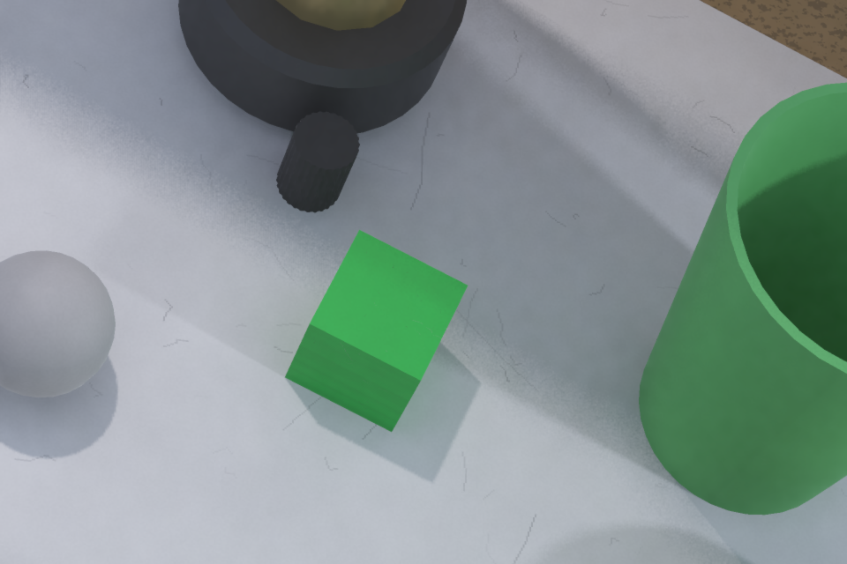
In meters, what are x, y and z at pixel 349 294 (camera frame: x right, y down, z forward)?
(-0.020, 0.004, 0.723)

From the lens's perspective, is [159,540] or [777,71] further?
[777,71]

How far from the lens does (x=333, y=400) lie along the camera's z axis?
74.4 cm

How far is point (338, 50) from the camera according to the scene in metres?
0.759

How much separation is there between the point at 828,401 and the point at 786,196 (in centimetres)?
8.1

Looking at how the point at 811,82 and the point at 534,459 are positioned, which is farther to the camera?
the point at 811,82

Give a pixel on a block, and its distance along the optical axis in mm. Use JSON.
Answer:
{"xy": [376, 330], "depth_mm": 720}

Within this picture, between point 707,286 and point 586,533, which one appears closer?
point 707,286

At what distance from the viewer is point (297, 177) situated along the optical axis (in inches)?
29.87

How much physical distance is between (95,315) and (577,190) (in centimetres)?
17.0

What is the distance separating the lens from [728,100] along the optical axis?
0.829 m

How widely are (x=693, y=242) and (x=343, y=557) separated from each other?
0.512 feet

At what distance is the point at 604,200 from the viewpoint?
2.624 ft

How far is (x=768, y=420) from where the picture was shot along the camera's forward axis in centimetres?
69.8

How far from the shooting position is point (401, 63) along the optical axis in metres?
0.763

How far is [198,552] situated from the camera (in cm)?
71.4

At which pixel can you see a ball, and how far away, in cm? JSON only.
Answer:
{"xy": [51, 323], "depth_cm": 69.3}

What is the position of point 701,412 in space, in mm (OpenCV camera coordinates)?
(76, 36, 722)

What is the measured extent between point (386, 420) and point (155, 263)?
8.0 cm
